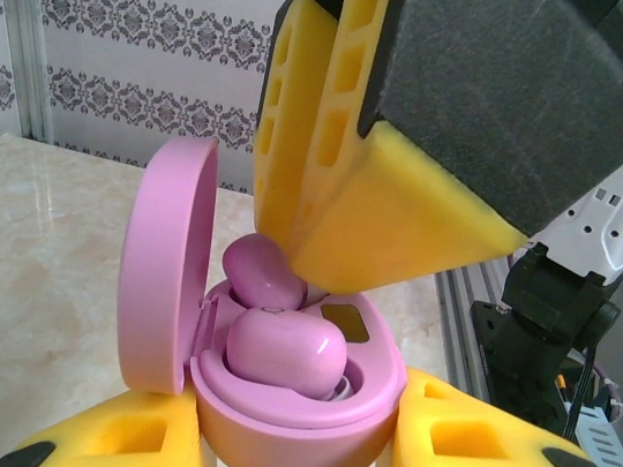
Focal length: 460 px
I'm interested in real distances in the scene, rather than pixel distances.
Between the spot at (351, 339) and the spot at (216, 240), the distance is 51 centimeters.
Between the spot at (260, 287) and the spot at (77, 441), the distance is 4 centimeters.
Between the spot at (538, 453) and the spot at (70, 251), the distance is 54 centimeters.
